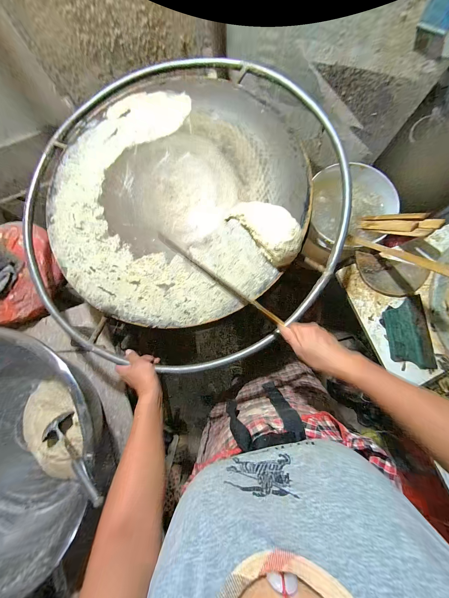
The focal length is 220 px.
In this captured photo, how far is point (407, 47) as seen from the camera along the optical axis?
1.709 ft

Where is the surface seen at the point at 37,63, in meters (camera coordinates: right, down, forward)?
(-0.480, -0.606, 0.560)

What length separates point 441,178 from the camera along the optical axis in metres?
0.995

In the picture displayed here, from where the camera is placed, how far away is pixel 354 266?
641 mm

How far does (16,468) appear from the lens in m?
0.686

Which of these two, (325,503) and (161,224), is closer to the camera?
(325,503)

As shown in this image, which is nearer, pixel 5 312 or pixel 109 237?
pixel 109 237

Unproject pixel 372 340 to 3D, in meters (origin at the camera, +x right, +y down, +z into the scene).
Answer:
(0.416, 0.116, 0.612)

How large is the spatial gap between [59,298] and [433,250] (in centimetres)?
117.9

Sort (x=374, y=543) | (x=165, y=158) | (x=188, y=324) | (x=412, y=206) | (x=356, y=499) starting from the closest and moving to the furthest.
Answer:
1. (x=374, y=543)
2. (x=356, y=499)
3. (x=188, y=324)
4. (x=165, y=158)
5. (x=412, y=206)

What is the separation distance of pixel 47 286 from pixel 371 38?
1.108 m

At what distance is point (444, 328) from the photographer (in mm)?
597

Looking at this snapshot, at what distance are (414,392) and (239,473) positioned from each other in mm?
270

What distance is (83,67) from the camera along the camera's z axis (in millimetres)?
653

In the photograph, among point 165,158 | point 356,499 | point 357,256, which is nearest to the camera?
point 356,499

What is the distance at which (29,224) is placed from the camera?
0.585 m

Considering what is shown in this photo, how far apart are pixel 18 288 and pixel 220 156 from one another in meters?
0.712

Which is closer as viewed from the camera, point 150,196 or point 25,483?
point 150,196

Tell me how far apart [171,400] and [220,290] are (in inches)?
39.78

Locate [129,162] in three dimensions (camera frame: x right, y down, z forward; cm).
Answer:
(-23.6, -34.1, 54.3)

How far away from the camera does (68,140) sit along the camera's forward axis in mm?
586

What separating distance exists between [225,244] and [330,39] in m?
0.632

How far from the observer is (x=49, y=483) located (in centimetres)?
67.1
